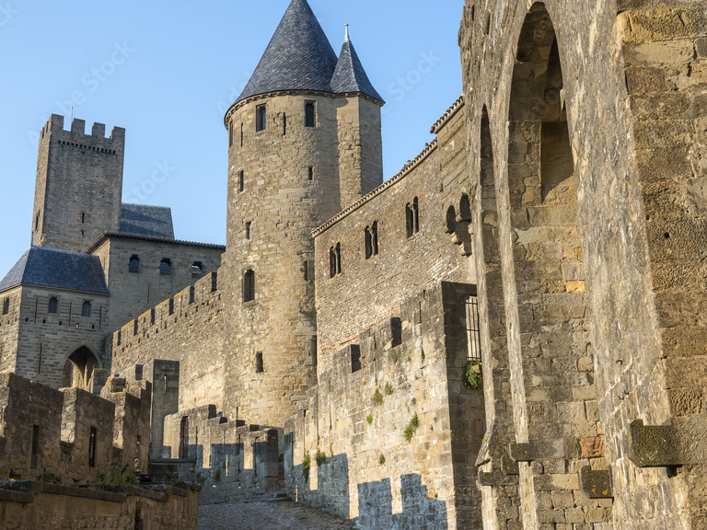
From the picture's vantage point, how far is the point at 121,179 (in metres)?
55.3

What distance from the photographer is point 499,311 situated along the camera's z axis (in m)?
9.09

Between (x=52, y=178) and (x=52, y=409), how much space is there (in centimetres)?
4423

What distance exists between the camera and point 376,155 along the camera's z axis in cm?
2872

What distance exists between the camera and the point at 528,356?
7.57 meters

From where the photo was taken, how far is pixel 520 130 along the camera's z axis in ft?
25.4

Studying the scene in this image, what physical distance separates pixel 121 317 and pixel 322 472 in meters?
25.1

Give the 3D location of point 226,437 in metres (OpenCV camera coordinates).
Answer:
(-2.93, 3.97, 21.48)

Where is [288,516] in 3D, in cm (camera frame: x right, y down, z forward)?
(-119, 462, 1722)

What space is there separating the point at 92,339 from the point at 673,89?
125ft

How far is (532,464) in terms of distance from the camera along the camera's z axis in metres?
7.33

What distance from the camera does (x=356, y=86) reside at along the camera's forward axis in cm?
2851

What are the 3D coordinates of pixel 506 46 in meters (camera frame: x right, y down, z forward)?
(1.22, -1.74, 7.47)

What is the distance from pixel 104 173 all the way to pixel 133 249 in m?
14.9

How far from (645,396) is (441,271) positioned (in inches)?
684

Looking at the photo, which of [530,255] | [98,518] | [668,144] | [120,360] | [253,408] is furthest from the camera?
[120,360]

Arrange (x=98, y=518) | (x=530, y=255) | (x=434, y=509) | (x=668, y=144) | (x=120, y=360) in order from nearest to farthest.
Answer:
1. (x=668, y=144)
2. (x=530, y=255)
3. (x=98, y=518)
4. (x=434, y=509)
5. (x=120, y=360)

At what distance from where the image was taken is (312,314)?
88.6ft

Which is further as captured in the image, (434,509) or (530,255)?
(434,509)

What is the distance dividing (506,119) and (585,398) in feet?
7.70

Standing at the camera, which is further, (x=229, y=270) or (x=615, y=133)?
(x=229, y=270)

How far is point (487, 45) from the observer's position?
8.60 m

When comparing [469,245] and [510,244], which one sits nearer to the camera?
[510,244]
